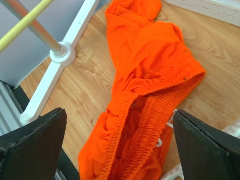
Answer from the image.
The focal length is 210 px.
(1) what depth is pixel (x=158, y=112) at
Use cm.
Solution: 37.0 cm
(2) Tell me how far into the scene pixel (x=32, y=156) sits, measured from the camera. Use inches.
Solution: 3.8 in
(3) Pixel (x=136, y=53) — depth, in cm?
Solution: 42.3 cm
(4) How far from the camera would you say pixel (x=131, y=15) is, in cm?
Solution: 48.3 cm
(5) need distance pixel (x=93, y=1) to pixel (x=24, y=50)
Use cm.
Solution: 22.3 cm
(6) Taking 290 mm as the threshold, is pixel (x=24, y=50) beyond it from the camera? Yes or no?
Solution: yes
